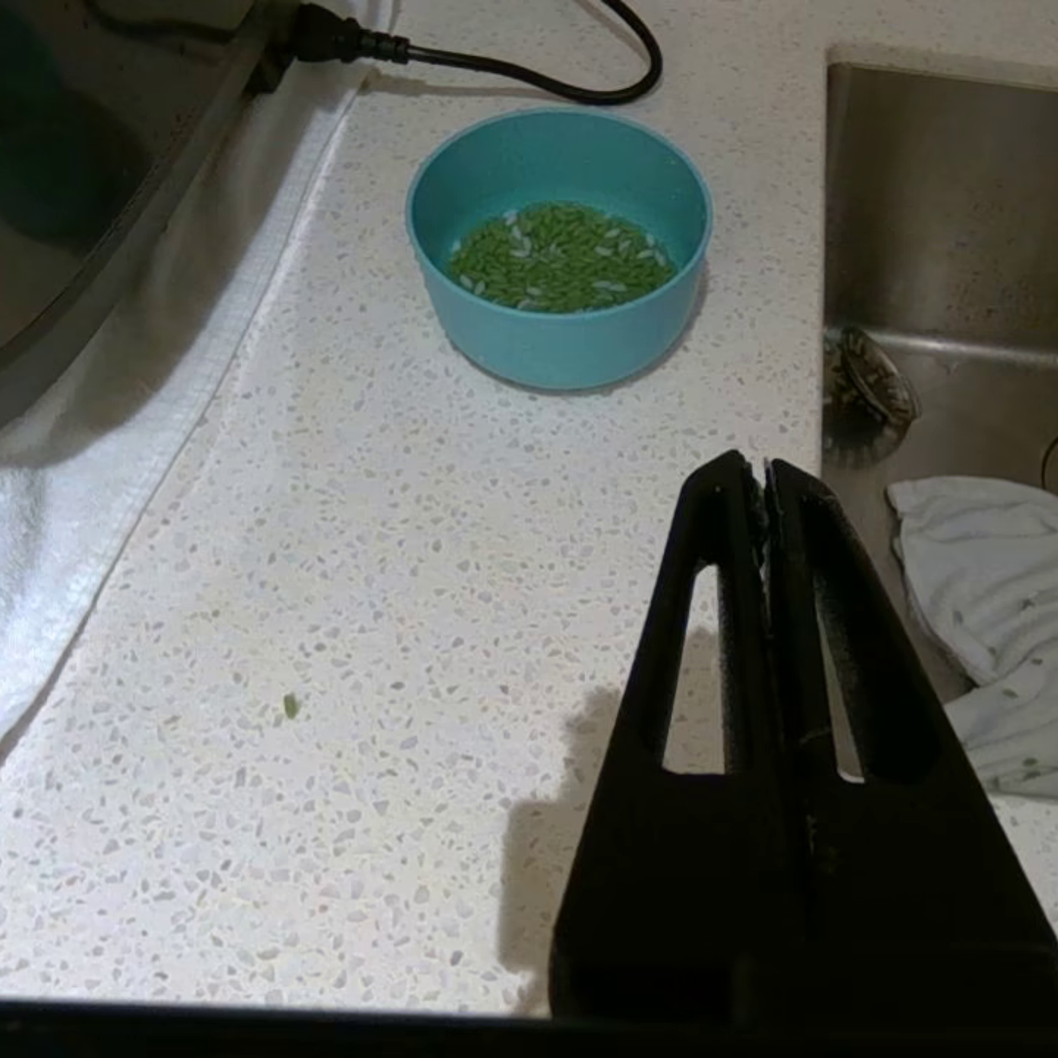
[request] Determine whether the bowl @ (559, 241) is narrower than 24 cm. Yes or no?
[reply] yes
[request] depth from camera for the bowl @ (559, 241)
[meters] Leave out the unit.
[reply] 0.377
